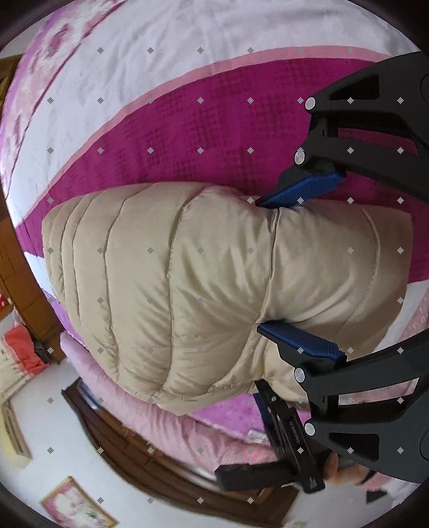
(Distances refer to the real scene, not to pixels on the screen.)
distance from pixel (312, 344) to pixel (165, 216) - 0.099 metres
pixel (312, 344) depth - 0.075 metres
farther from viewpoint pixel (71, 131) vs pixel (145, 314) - pixel (71, 131)
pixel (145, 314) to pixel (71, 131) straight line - 0.307 metres
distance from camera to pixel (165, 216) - 0.108 metres
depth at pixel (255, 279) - 0.100 metres
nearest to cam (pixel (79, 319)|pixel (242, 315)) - pixel (242, 315)
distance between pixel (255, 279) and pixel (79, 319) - 0.158 metres
